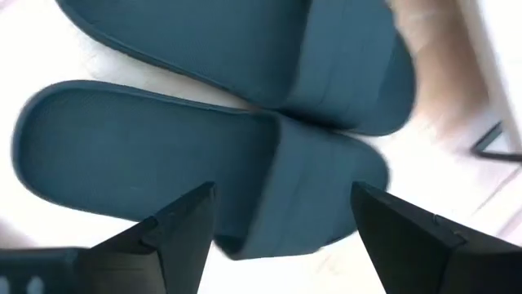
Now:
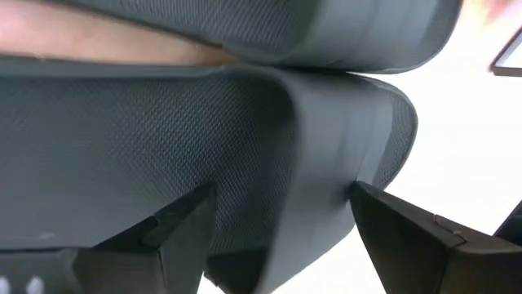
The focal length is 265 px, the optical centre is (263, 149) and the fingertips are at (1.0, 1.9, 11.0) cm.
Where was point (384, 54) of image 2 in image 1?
[340, 113]
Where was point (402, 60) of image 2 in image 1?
[362, 124]
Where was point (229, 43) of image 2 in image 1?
[250, 96]
